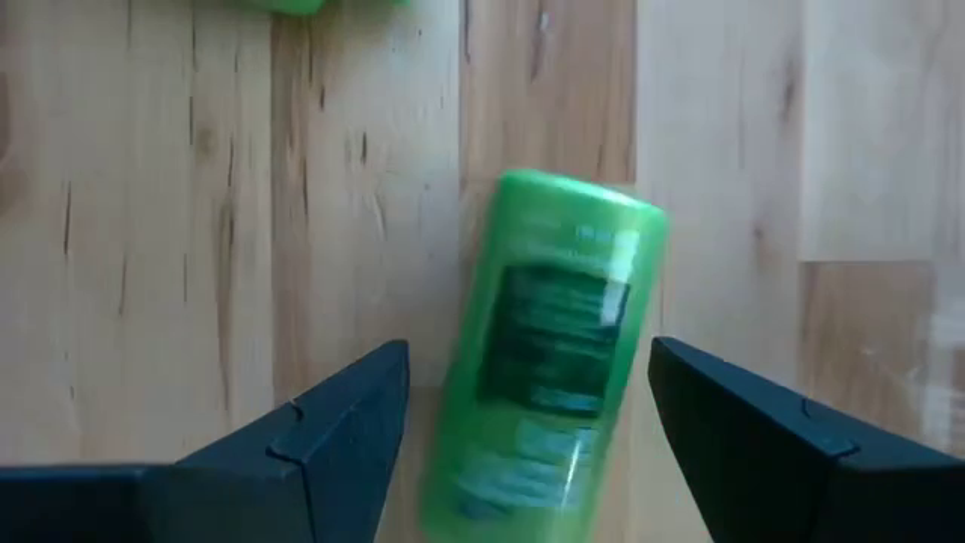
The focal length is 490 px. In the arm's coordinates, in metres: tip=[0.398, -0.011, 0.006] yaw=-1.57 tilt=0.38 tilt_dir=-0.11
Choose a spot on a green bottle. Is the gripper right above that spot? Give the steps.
Green bottle: at (575, 240)
Going straight down, the gripper lands at: (539, 353)
Error right in the picture: about 0.005 m
Error up in the picture: about 0.024 m
Picture right, in the arm's axes = (cos(yaw), sin(yaw)) = (cos(-1.57), sin(-1.57)) = (0.001, -1.000)
Picture up, in the arm's axes = (-sin(yaw), cos(yaw)) = (1.000, 0.001)
Move = error right * picture right + error up * picture up = 0.005 * (0.001, -1.000) + 0.024 * (1.000, 0.001) = (0.024, -0.005) m
Target = tip + move = (0.398, -0.011) + (0.024, -0.005) = (0.422, -0.016) m
Length of the move = sqrt(0.024^2 + (-0.005)^2) = 0.025 m
Lined up (within 0.02 m)? 0.025 >= 0.02, so no
